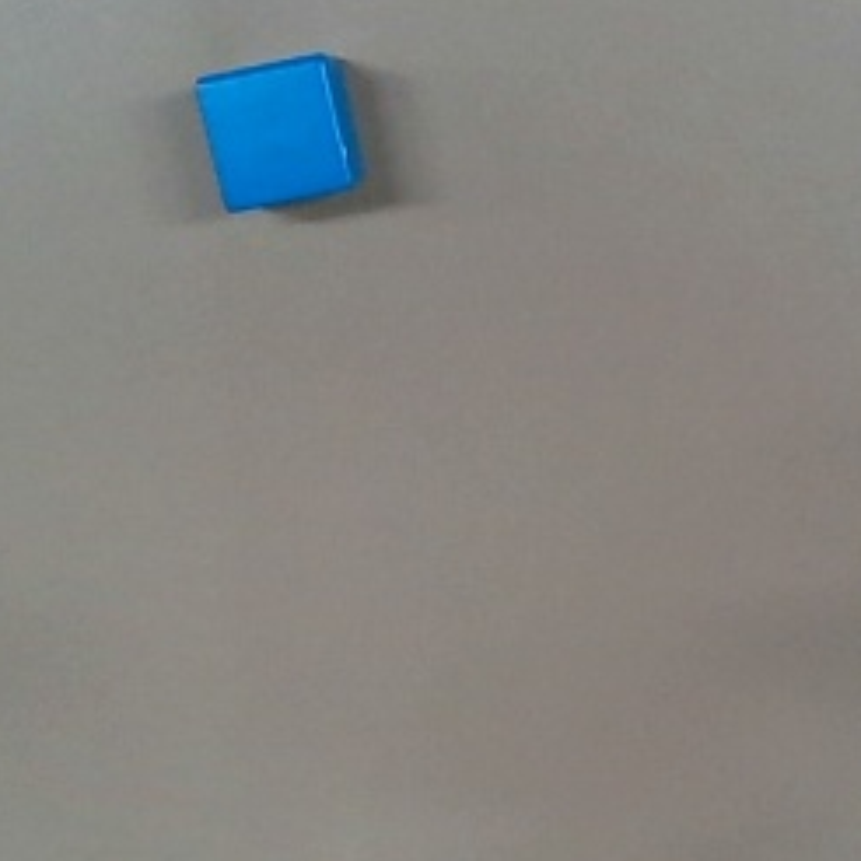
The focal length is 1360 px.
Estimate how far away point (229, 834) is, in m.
0.64
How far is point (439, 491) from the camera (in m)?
0.59
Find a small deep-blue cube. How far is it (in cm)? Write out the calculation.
Location: (278, 117)
Opposite edges: (211, 147), (351, 117)
Size in the image = √((351 - 211)² + (147 - 117)²) = 143 px
Real size ≈ 5.3 cm
Distance = focal length · real size / size in the image = 1360 · 5.3 / 143 = 50.4 cm
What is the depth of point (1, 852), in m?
0.64
